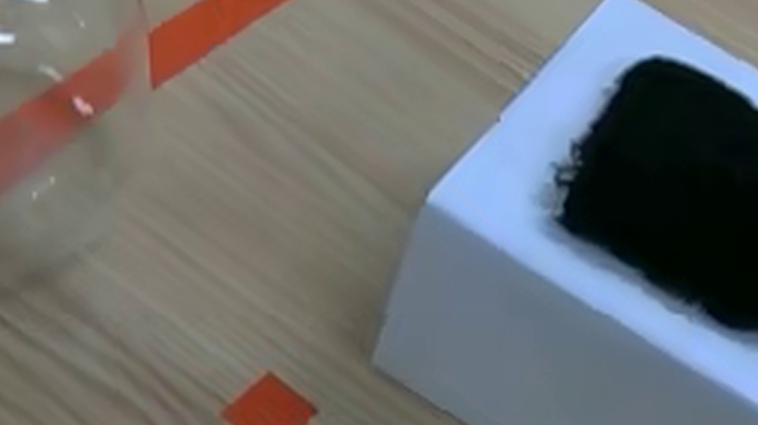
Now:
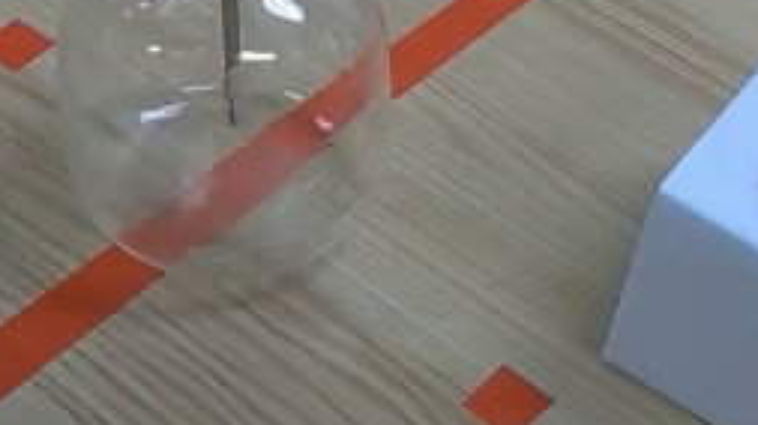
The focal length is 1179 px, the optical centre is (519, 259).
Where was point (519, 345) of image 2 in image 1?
[286, 351]
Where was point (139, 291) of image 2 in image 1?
out of view
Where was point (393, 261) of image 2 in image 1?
[154, 258]
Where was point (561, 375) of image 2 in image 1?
[329, 383]
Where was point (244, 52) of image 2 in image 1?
out of view
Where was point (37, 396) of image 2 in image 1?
out of view
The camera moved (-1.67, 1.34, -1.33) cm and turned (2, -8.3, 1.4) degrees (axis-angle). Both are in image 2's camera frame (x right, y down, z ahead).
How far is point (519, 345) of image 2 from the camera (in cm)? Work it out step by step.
Same point in image 1: (286, 351)
Lens distortion: small
Corrected for the turn = (286, 351) rotated by (-2, 8.3, -1.4) degrees = (462, 394)
Parallax in x = 462 - 519 = -57 px
Pixels from centre = 462 - 519 = -57 px
Depth = (focal length * move right - pixels from centre * move ahead) / parallax = (1179 * (-1.67) - (-57) * (-1.33)) / (-57) = (-1968.93 - 75.81) / (-57) = -2044.74 / (-57) = 35.9 cm
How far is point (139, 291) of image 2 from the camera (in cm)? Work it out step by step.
Same point in image 1: out of view, so can't triangulate
Depth by eye ~ 34.7 cm
